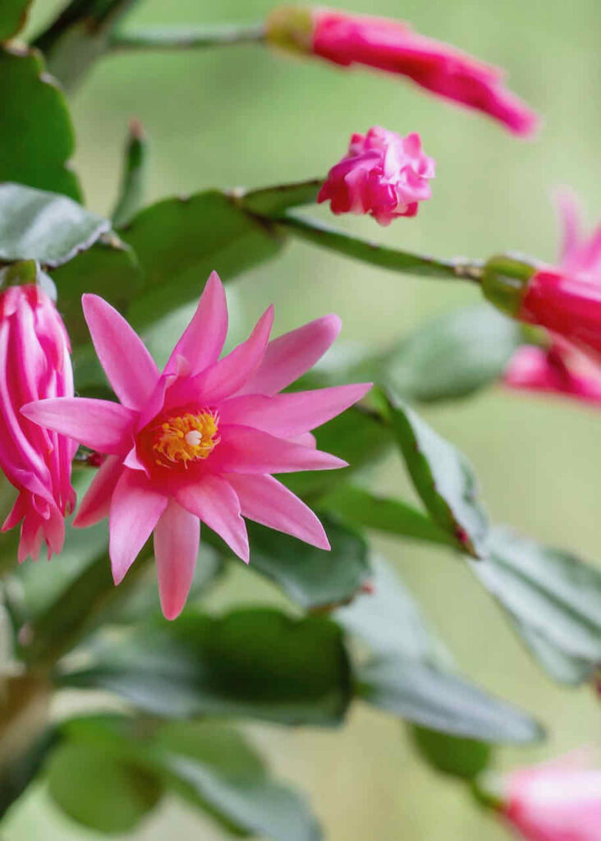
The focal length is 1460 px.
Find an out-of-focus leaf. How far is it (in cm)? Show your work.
Position in the image: (227, 668)
Edge pixels: (64, 673), (349, 668)
Apparent size = sqrt((349 - 64)^2 + (673 - 668)^2) = 285 px
True size ≈ 3.8 cm
Depth = focal length * true size / apparent size = 1460 * 3.8 / 285 = 19.5 cm
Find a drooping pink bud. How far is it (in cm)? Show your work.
Position in the image: (400, 60)
Edge pixels: (274, 11), (536, 117)
Apparent size = sqrt((536 - 274)^2 + (117 - 11)^2) = 283 px
True size ≈ 3.6 cm
Depth = focal length * true size / apparent size = 1460 * 3.6 / 283 = 18.6 cm
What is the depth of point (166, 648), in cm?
20.3
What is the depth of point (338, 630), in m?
0.192
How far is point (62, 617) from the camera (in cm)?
19.3
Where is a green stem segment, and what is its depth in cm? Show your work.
Position in the image: (377, 250)
Edge pixels: (272, 220), (479, 279)
Apparent size = sqrt((479 - 272)^2 + (279 - 220)^2) = 215 px
True size ≈ 2.4 cm
Depth = focal length * true size / apparent size = 1460 * 2.4 / 215 = 16.3 cm
